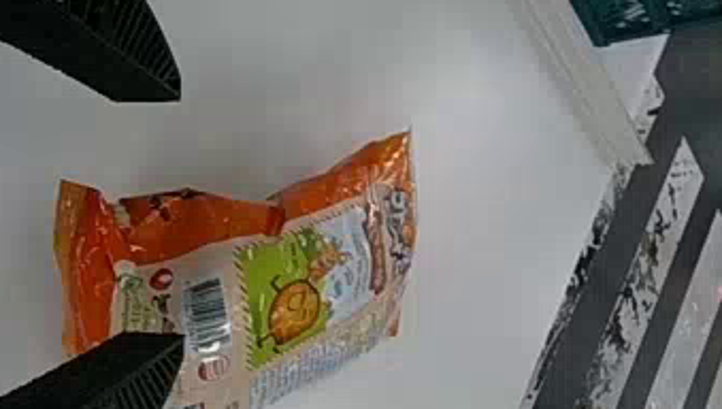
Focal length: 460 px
### So how far away from us is point (265, 356) in this picture?
24.5 centimetres.

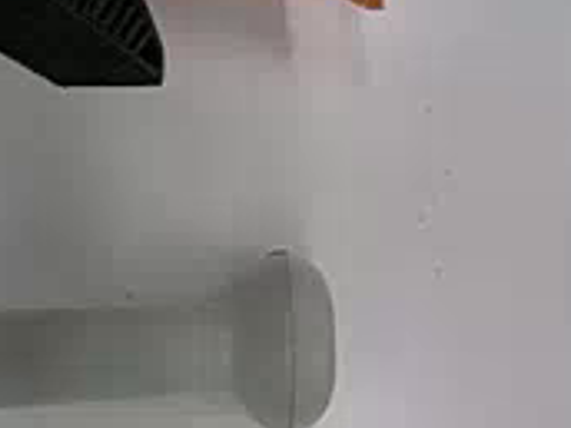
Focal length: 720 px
### So how far away from us is point (532, 157) in this picture?
43.4 centimetres.

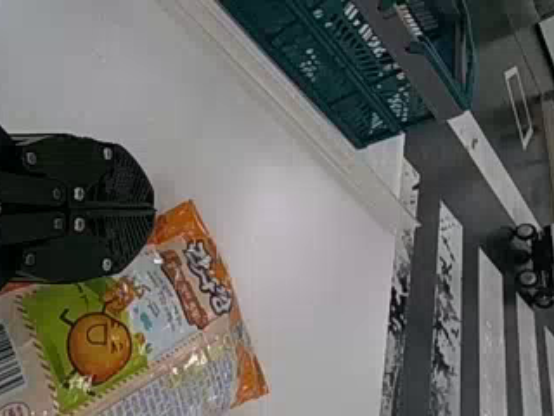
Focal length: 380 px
### So how far away from us is point (483, 49) in this picture?
454.1 centimetres.

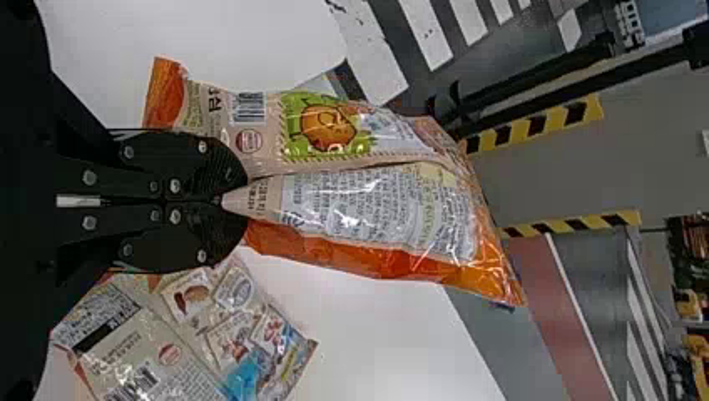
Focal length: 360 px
### So how far away from us is point (499, 329) in this picture?
224.1 centimetres.

